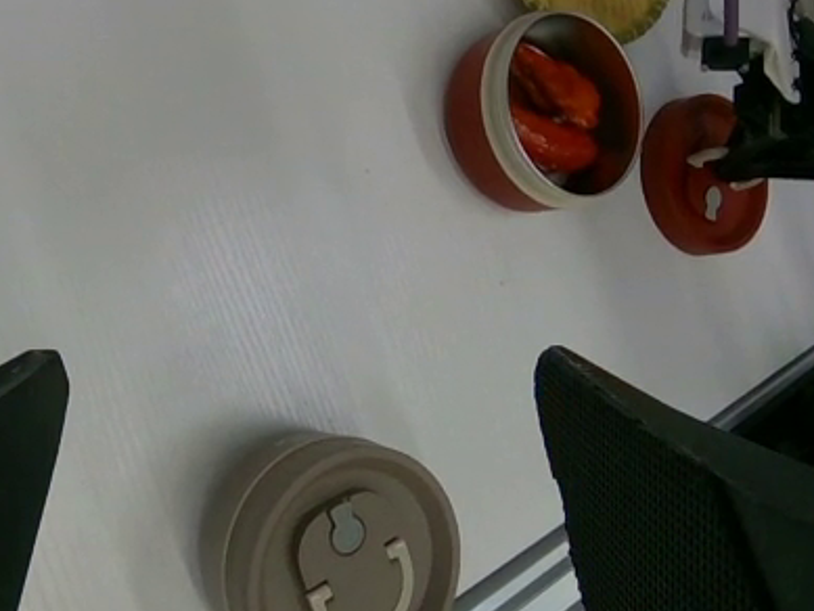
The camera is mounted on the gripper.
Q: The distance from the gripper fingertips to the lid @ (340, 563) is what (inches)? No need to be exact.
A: 10
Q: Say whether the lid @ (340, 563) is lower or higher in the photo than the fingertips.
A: lower
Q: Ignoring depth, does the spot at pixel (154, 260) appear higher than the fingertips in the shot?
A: yes
